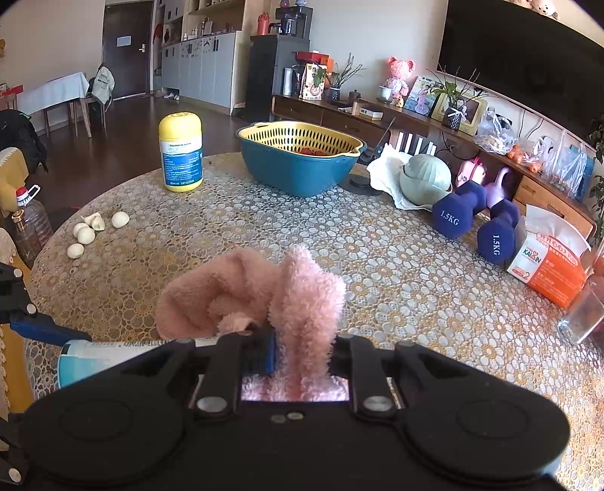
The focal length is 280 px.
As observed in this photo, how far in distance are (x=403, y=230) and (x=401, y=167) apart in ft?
0.547

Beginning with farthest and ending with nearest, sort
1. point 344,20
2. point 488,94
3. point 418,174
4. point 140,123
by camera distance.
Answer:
1. point 140,123
2. point 344,20
3. point 488,94
4. point 418,174

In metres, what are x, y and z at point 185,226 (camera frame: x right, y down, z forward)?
(-0.136, -0.039, 0.328)

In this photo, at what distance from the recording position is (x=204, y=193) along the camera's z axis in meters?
0.394

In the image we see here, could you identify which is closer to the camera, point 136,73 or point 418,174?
point 418,174

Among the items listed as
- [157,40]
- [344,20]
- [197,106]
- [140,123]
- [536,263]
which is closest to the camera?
[536,263]

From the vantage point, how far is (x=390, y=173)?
17.88 inches

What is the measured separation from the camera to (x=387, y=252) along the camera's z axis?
33.2 centimetres

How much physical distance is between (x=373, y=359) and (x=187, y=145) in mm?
367

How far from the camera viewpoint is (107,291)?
0.233 metres

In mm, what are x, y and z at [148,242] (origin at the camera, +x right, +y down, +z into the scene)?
(-172, -18, 297)

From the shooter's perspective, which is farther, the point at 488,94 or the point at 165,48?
the point at 165,48

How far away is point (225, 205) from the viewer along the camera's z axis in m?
0.371

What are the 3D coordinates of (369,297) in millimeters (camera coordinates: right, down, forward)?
(73, 39, 272)

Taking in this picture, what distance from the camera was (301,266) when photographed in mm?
132

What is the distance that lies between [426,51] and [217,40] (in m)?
2.332

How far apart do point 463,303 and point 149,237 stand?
0.373m

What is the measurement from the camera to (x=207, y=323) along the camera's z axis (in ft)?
0.618

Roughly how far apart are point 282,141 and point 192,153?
185 mm

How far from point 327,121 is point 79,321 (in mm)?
2070

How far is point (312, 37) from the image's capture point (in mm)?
2043

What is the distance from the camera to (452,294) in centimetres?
28.6
